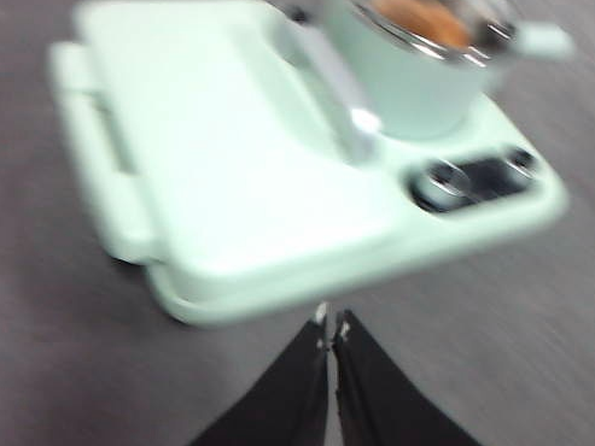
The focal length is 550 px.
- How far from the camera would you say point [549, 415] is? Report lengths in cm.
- The depth is 39.2 centimetres.
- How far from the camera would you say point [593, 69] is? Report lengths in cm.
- The depth is 70.6 centimetres.
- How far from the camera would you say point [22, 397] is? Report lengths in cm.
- The depth is 33.0 centimetres.
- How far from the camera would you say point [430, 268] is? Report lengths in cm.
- The depth is 44.9 centimetres.
